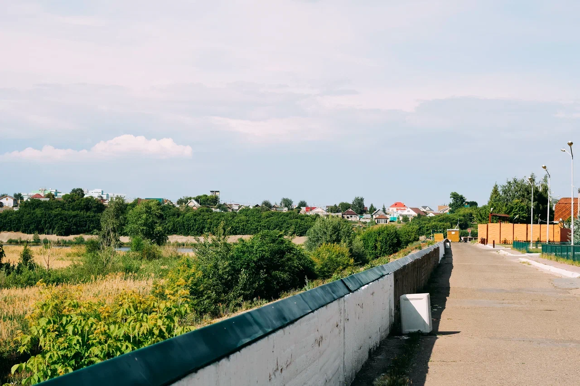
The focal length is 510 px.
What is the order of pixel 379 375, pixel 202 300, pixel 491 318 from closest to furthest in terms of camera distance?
pixel 379 375, pixel 491 318, pixel 202 300

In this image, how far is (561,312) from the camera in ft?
41.2

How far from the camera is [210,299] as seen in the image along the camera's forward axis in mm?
20734

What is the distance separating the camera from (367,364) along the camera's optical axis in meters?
7.31

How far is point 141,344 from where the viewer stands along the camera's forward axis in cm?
600

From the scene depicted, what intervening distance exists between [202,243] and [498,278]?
13.2 meters

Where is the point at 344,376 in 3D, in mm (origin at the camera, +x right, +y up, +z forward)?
(648, -2178, 6102)

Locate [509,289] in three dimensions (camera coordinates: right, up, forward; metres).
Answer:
(7.59, -3.36, 17.81)

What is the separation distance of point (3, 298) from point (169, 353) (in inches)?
946

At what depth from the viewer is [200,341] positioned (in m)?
3.08

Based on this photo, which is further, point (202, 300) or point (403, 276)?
point (202, 300)

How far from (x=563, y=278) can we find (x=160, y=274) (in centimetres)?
2374

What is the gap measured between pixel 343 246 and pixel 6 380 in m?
33.7

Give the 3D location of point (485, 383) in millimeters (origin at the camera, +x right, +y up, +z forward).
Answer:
(2425, -2366, 6375)

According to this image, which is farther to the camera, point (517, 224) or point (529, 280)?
point (517, 224)

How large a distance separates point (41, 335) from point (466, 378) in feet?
17.8

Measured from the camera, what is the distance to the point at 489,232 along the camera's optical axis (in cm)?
7675

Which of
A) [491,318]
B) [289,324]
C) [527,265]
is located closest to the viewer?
[289,324]

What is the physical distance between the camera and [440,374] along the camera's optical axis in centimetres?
685

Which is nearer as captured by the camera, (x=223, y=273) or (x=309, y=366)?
(x=309, y=366)

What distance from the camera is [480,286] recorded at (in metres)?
18.8

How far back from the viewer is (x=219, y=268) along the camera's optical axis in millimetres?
22062

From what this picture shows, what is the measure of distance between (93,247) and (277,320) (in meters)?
54.2
